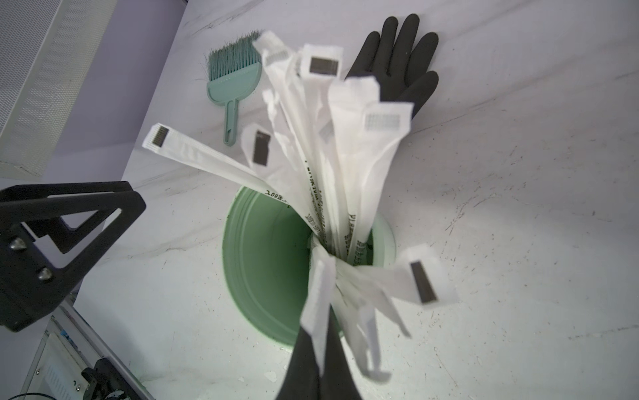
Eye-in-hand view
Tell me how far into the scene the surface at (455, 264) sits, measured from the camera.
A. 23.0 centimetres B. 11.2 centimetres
A.
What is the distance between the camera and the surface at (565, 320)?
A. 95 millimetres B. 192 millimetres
B.
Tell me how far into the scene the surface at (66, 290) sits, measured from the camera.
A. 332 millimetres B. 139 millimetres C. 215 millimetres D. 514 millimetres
B.
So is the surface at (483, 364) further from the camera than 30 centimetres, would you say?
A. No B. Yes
A.
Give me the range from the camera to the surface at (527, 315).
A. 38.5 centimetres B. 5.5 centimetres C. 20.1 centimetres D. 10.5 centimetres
C.
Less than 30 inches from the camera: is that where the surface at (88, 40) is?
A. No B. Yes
B.
